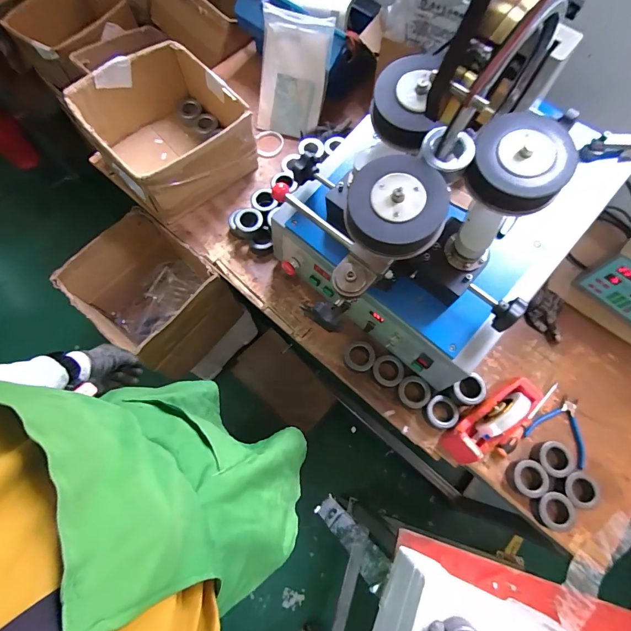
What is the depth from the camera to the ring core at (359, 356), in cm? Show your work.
Edge pixels: (343, 356), (375, 356)
Real size parallel to the image plane ≈ 7.4 cm
Size in the image = 375 − 343 = 32 px
Focal length ≈ 360 px
Depth = focal length × real size ÷ size in the image = 360 × 7.4 ÷ 32 = 83.2 cm
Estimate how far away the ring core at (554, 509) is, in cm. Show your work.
Edge pixels: (533, 512), (575, 512)
Real size parallel to the image plane ≈ 8.3 cm
Size in the image = 575 − 533 = 42 px
Depth = focal length × real size ÷ size in the image = 360 × 8.3 ÷ 42 = 71.1 cm
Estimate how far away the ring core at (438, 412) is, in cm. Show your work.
Edge pixels: (427, 402), (455, 425)
Real size parallel to the image plane ≈ 7.7 cm
Size in the image = √((455 − 427)² + (425 − 402)²) = 36 px
Depth = focal length × real size ÷ size in the image = 360 × 7.7 ÷ 36 = 77.0 cm
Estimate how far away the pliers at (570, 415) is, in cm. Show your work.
Edge pixels: (576, 403), (576, 469)
Real size parallel to the image plane ≈ 14.7 cm
Size in the image = 469 − 403 = 66 px
Depth = focal length × real size ÷ size in the image = 360 × 14.7 ÷ 66 = 80.2 cm
